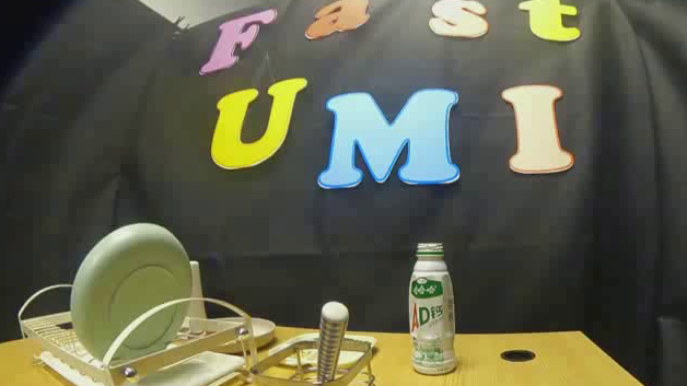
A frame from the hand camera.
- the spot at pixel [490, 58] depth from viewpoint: 93.6cm
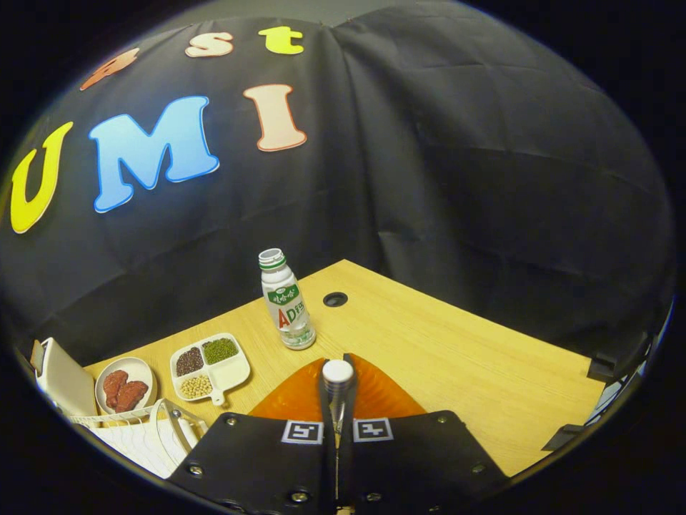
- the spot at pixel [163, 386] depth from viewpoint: 27.6cm
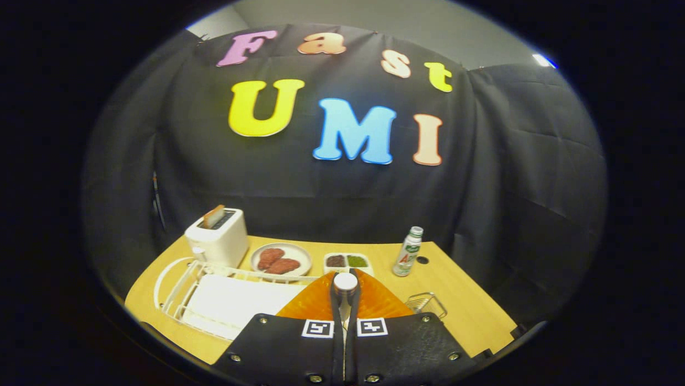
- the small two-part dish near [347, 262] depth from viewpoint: 57.1cm
